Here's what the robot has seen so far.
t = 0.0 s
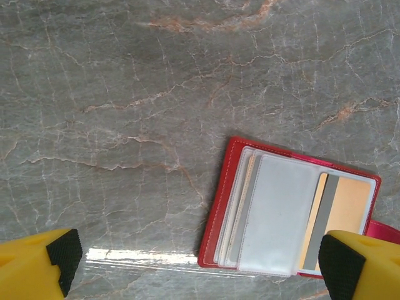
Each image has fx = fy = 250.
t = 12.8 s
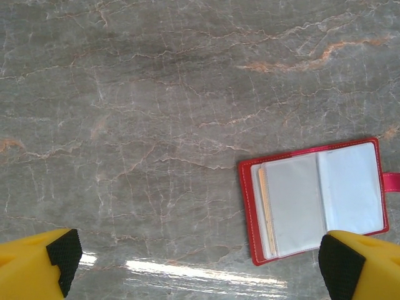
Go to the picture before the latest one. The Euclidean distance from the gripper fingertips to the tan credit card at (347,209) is 18.0 centimetres.
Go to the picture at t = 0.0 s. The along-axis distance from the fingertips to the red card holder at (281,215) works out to 8.9 centimetres.
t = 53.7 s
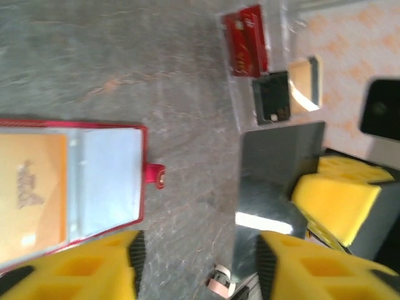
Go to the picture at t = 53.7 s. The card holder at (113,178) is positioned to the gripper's left.
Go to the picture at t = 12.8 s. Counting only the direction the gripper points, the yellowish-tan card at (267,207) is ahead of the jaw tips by 12.4 centimetres.
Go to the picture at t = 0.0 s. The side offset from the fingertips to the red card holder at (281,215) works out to 6.7 centimetres right.
